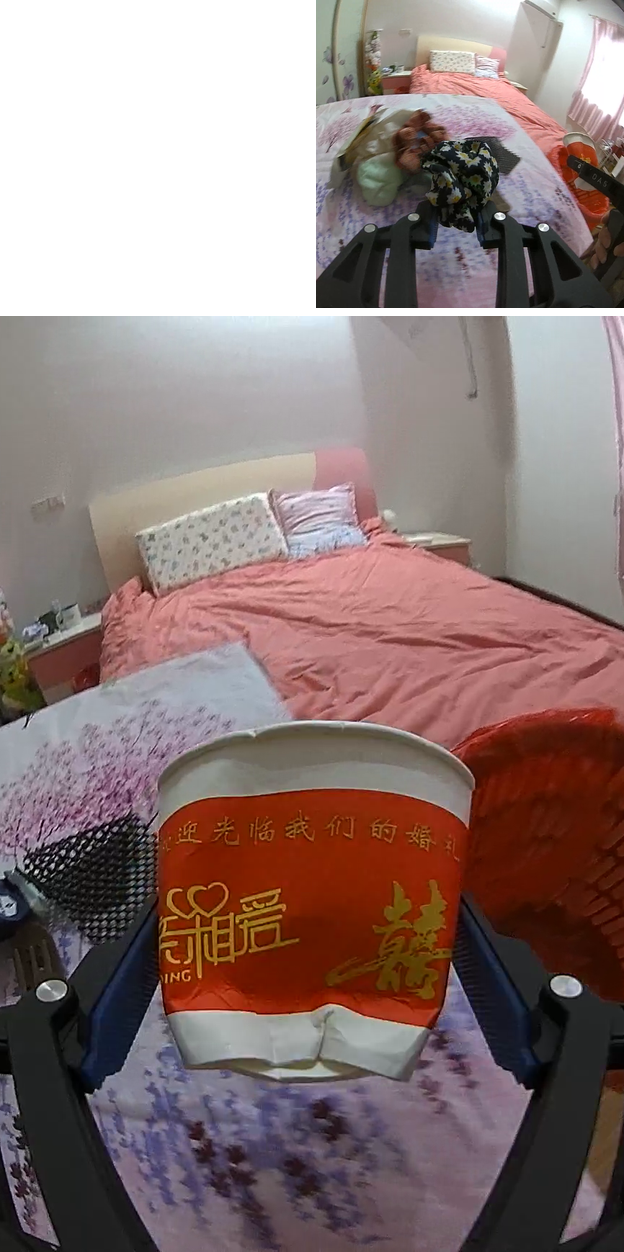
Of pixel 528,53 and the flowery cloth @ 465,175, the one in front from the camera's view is the flowery cloth @ 465,175.
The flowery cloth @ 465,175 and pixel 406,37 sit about 92.9 inches from each other.
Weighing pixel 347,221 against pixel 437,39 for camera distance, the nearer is pixel 347,221.
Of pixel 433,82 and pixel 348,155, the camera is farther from pixel 433,82.
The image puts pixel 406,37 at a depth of 57.3 inches.
